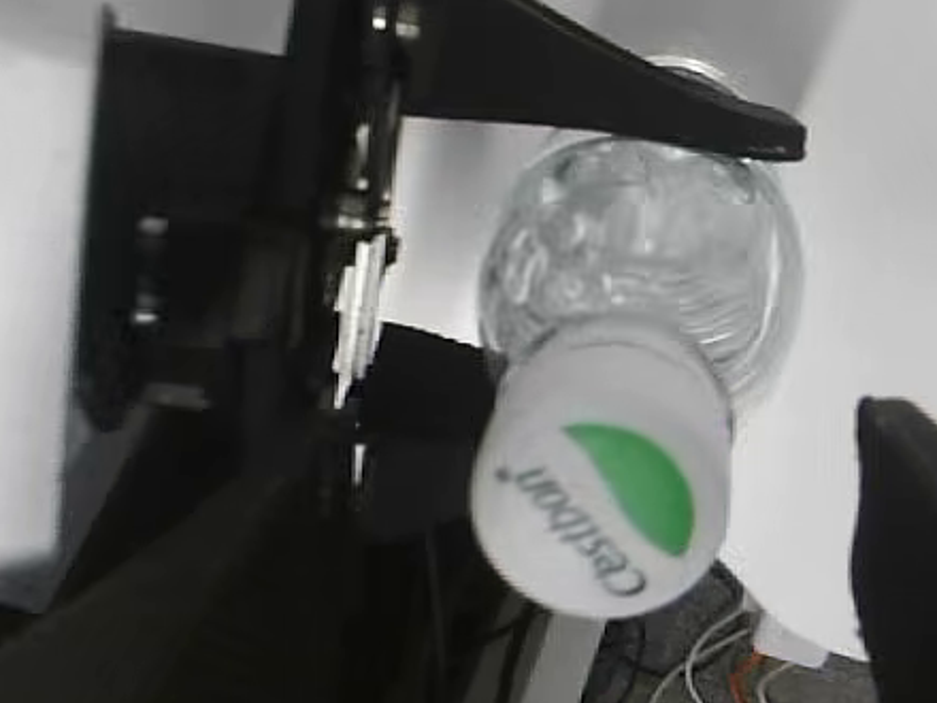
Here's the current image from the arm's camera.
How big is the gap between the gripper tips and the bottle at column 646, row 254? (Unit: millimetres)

64 millimetres.

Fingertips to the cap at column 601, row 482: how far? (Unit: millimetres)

It measures 1 millimetre.

